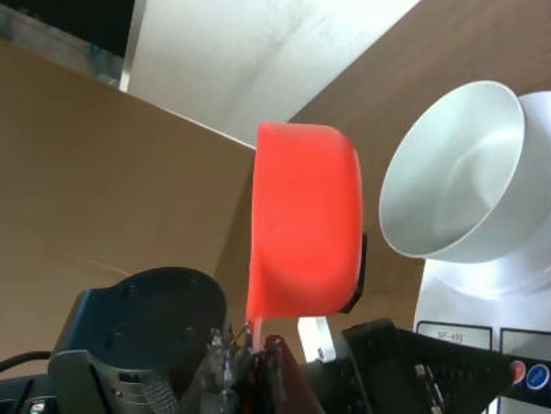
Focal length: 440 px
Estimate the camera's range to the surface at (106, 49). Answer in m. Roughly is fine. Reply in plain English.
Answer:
The estimated depth of the surface at (106, 49) from the camera is 1.08 m.
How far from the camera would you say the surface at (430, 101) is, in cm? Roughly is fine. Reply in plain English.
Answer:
The camera sees the surface at (430, 101) at a depth of 49 cm.
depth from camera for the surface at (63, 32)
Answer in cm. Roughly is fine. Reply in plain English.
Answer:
The range from the camera to the surface at (63, 32) is 105 cm.
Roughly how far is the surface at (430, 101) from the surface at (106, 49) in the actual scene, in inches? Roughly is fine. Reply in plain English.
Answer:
In the real scene, the surface at (430, 101) and the surface at (106, 49) are separated by 35 in, point to point.
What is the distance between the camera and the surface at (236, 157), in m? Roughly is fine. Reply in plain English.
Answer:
The camera is separated from the surface at (236, 157) by 1.13 m.
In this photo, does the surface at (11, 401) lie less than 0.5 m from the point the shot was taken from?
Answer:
Yes.
